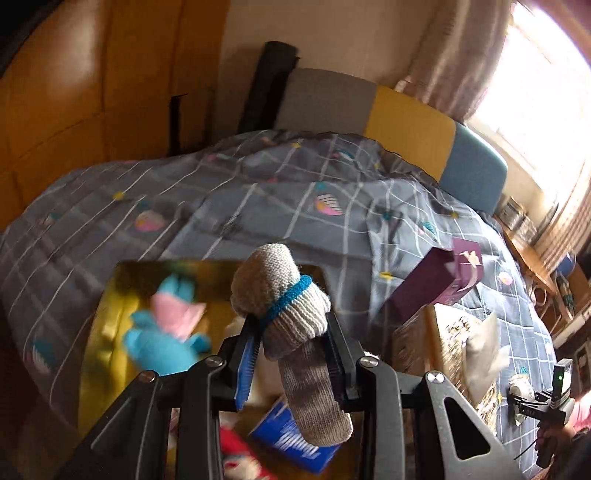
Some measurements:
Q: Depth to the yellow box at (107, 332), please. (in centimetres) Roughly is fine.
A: 20
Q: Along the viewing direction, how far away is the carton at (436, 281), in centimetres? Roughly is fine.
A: 26
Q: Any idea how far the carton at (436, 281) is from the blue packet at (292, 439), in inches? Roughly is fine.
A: 10
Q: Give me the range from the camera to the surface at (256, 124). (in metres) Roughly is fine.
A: 0.93
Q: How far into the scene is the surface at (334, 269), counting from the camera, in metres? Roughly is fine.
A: 0.36
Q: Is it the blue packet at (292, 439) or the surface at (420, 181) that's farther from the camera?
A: surface at (420, 181)
